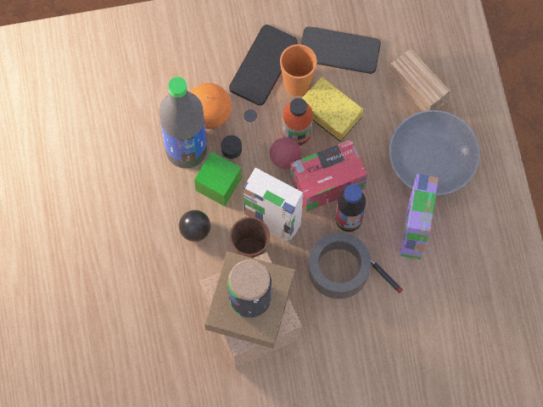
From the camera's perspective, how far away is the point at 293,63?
112.17 inches

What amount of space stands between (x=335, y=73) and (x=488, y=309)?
0.520m

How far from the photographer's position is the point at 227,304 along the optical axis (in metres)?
2.616

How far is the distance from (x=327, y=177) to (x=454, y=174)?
0.245m

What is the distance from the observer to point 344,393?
8.881 feet

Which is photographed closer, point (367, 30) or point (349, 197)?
point (349, 197)

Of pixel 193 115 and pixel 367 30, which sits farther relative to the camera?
pixel 367 30

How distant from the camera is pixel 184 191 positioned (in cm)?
282.1

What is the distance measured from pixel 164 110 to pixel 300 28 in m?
0.401

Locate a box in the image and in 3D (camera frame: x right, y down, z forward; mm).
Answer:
[419, 216], at (249, 22, 2628)

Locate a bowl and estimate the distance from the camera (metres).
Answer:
[434, 150], 2.843 metres

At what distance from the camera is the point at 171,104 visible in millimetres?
2617

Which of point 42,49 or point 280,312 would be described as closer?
point 280,312

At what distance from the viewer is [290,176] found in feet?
9.260

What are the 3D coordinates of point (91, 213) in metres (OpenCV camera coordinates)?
(-0.323, 0.018, 2.807)

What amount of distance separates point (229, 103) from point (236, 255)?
1.052 ft

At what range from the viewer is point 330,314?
2751 millimetres

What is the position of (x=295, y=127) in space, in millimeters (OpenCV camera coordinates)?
(43, -134, 2764)

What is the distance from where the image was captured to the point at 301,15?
2931 mm
